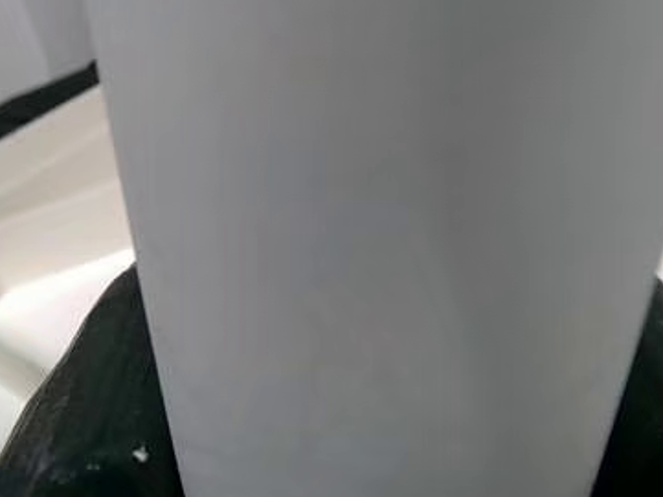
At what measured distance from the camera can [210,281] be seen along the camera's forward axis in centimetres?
5.3

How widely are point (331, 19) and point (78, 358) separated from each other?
0.127ft

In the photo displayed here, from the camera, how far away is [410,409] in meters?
0.05

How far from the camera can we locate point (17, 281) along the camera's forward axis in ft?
1.09

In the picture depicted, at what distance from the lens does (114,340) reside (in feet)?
0.22

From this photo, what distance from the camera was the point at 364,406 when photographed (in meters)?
0.05

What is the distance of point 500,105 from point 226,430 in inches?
1.22

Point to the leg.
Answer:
(401, 132)

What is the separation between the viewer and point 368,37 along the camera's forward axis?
0.05 metres

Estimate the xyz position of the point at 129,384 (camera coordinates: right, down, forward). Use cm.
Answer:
(-1.7, 1.1, 6.3)

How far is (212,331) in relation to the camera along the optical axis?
5.4 centimetres

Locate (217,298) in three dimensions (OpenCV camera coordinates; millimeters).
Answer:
(-8, 3, 53)

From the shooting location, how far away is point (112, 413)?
60 mm

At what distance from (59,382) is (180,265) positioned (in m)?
0.02
